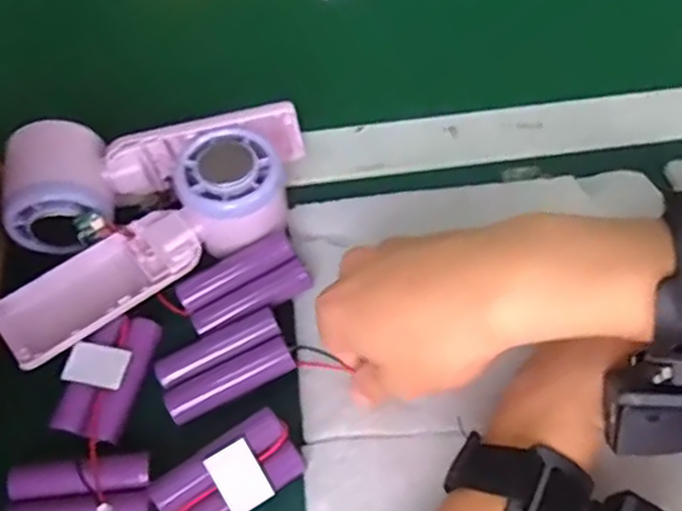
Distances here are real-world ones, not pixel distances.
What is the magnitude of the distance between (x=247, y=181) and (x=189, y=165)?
0.115ft

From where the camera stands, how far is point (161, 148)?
41.7 centimetres

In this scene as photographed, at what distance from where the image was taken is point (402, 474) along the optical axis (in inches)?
13.27

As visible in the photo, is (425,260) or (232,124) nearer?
(425,260)

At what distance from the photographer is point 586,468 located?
0.284 meters

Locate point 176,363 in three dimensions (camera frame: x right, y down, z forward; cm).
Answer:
(-8.4, 5.5, 37.5)

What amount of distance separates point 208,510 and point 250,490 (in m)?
0.022

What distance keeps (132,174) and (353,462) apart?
0.655ft

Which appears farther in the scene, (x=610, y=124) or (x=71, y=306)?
(x=610, y=124)

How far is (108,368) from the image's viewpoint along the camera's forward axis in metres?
0.370

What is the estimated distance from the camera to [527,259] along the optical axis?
10.20 inches

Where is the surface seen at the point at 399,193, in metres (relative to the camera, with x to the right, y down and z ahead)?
(0.034, -0.036, 0.421)

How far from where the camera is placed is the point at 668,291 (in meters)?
0.233

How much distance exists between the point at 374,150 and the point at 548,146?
0.109 meters

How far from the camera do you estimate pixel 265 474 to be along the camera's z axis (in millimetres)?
336

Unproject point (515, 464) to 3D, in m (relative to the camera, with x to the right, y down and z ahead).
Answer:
(0.068, 0.082, 0.280)

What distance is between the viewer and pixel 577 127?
45.8cm

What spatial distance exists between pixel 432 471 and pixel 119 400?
0.515 feet

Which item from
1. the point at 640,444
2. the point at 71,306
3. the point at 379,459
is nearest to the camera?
the point at 640,444

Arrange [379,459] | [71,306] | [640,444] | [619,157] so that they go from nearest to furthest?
[640,444]
[379,459]
[71,306]
[619,157]

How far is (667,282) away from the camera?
23.4 cm

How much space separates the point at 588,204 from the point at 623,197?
0.019 metres

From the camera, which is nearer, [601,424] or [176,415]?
[601,424]
